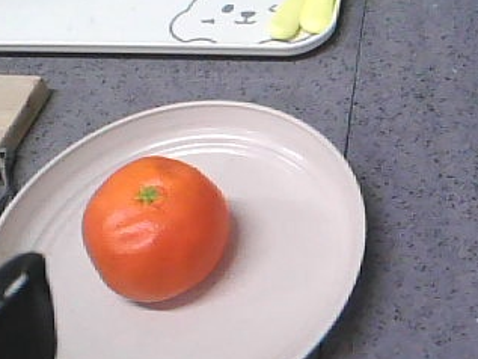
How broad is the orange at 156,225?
6.8 cm
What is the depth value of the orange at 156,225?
34.9 cm
